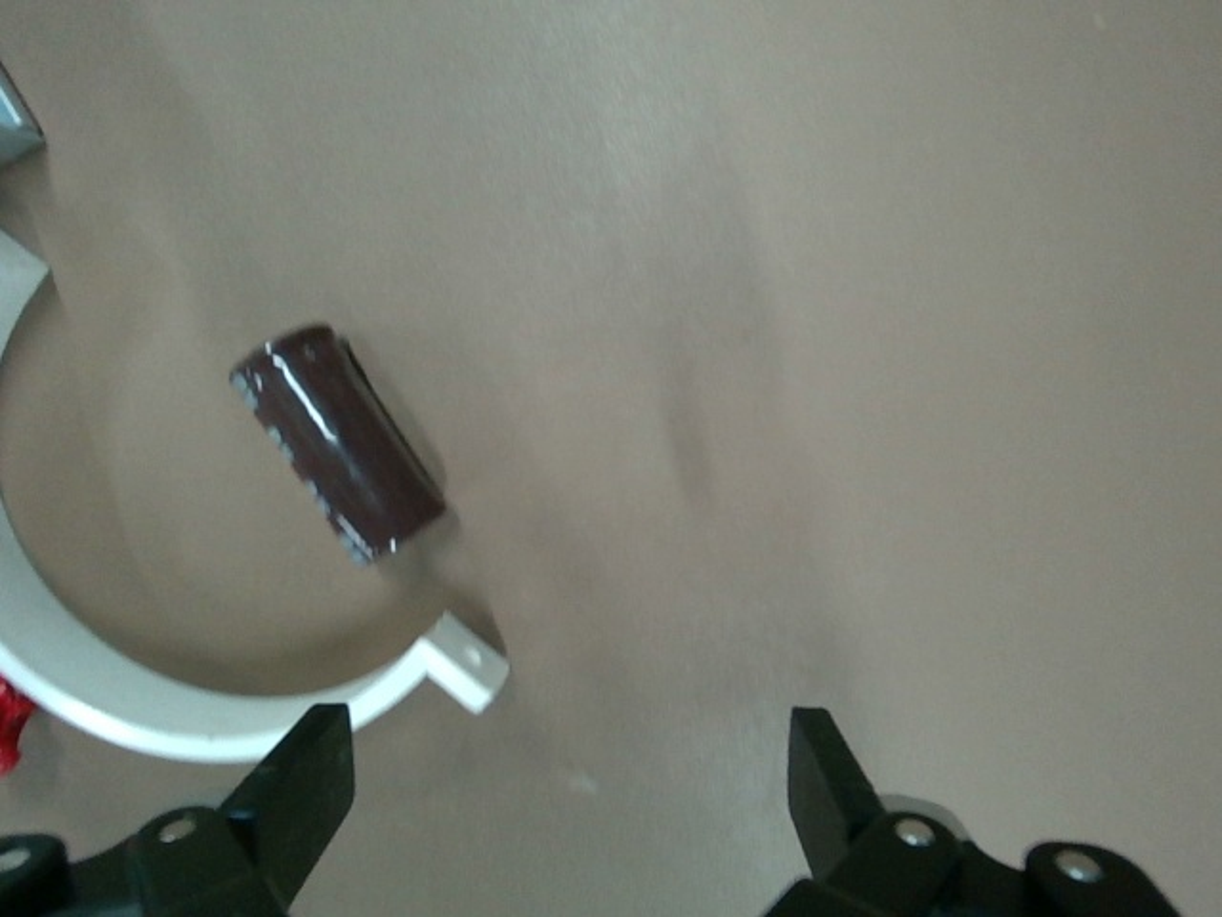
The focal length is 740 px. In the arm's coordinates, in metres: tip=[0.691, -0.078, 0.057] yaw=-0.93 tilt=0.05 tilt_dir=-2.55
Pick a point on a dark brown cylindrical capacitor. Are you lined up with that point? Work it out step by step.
Dark brown cylindrical capacitor: at (302, 383)
Spot straight below the gripper: (583, 644)
Error right in the image ≈ -0.068 m
Error up in the image ≈ 0.081 m
Image right, in the arm's axes = (cos(yaw), sin(yaw)) = (cos(-0.93), sin(-0.93)) = (0.598, -0.802)
Image up, in the arm's axes = (-sin(yaw), cos(yaw)) = (0.802, 0.598)
Move = error right × image right + error up × image up = -0.068 × (0.598, -0.802) + 0.081 × (0.802, 0.598) = (0.024, 0.103) m
New position = tip + move = (0.691, -0.078) + (0.024, 0.103) = (0.715, 0.025) m
Distance to move = √(0.024² + 0.103²) = 0.106 m
Lined up (within 0.02 m)? 0.106 ≥ 0.02, so no
